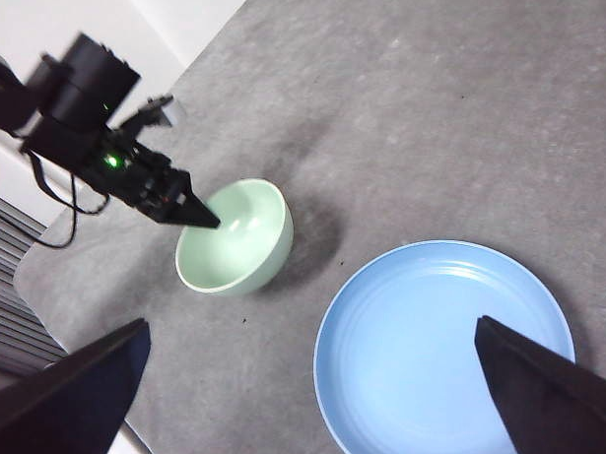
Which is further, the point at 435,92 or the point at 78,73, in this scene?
the point at 435,92

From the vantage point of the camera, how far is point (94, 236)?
70.1cm

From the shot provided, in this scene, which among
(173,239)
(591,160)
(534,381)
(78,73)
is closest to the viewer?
(534,381)

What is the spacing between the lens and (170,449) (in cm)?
43.5

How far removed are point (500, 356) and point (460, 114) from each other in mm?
448

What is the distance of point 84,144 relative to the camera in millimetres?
393

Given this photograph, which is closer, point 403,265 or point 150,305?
point 403,265

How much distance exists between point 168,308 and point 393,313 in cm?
28.5

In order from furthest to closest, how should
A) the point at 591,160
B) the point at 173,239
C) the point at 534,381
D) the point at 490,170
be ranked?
the point at 173,239 → the point at 490,170 → the point at 591,160 → the point at 534,381

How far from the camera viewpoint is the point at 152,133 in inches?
31.69

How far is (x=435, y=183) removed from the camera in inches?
18.40

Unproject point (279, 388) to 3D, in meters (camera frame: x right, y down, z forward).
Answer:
(-0.022, 0.151, 0.418)

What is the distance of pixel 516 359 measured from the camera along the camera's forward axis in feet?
0.323

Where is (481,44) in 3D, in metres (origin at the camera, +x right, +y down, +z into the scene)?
(0.222, -0.227, 0.551)

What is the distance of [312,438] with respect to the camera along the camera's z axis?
379mm

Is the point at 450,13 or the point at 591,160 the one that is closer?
the point at 591,160

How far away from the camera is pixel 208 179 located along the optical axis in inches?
25.72

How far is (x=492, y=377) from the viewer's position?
0.363ft

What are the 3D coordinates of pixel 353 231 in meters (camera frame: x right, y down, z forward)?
(0.055, 0.005, 0.481)

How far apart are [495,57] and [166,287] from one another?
1.611 ft

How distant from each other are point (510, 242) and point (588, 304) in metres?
0.080

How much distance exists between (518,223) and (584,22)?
0.276 m

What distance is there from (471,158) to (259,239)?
0.249 meters
